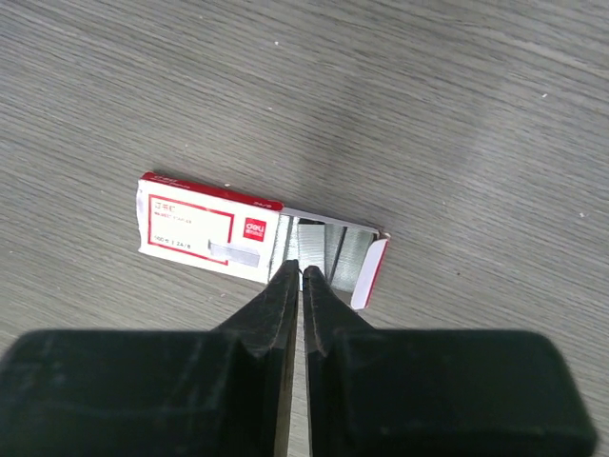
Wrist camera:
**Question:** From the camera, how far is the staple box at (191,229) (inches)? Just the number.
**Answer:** 6.9

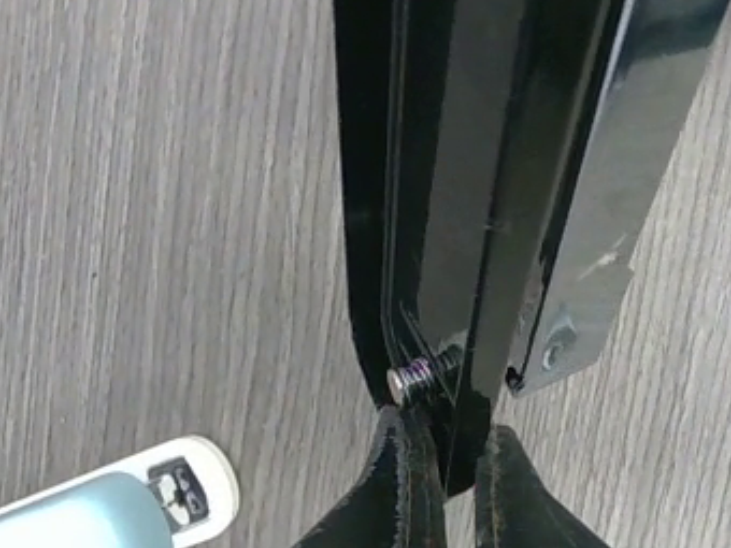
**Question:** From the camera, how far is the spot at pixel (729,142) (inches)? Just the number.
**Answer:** 8.3

